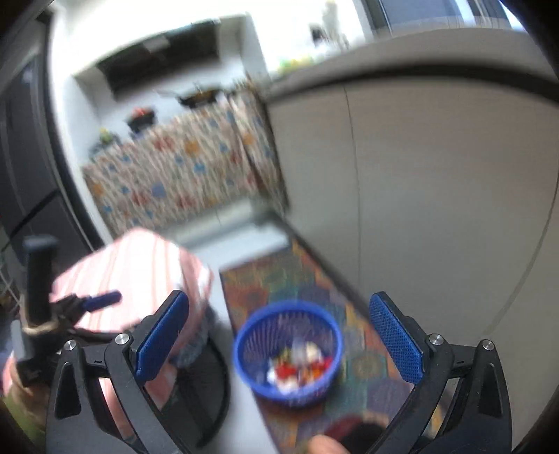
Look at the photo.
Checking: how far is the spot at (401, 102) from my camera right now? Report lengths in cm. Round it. 27 cm.
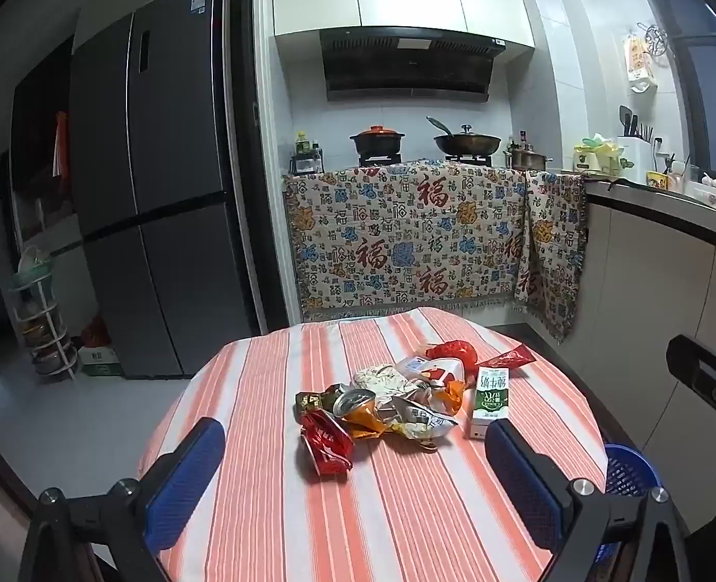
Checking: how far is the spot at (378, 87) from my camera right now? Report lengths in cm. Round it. 147 cm.
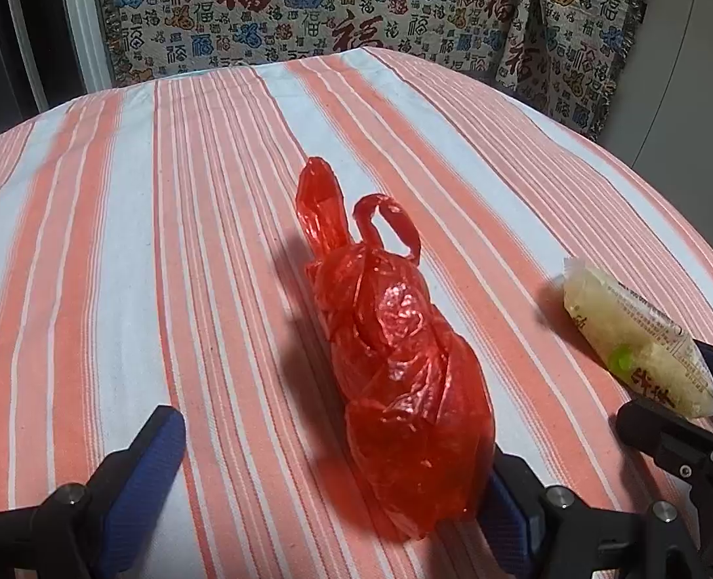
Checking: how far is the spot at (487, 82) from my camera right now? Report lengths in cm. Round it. 97 cm.
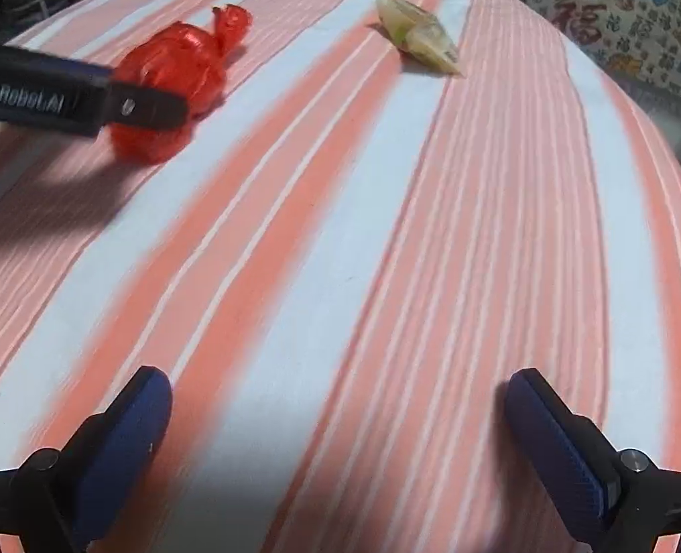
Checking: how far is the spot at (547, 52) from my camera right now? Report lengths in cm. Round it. 24 cm.
